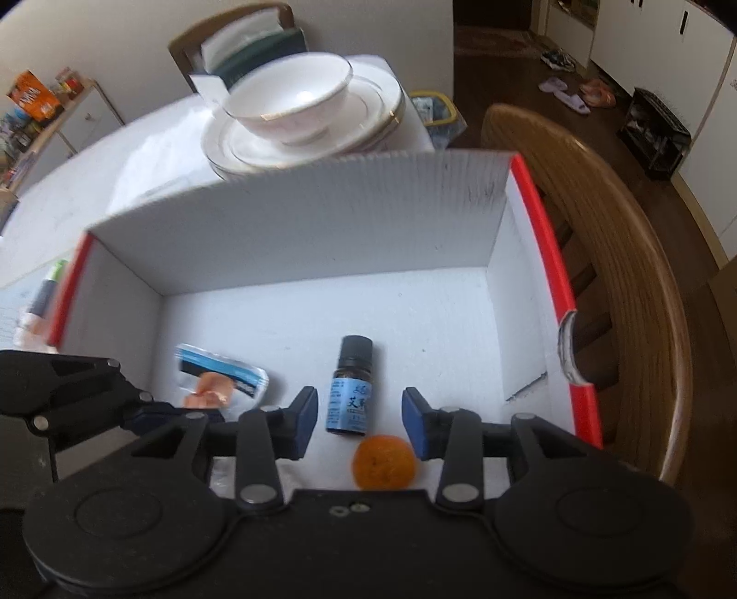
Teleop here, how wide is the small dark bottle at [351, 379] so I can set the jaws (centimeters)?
About 2.3cm.
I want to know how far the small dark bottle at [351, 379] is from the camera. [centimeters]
About 19.6cm.
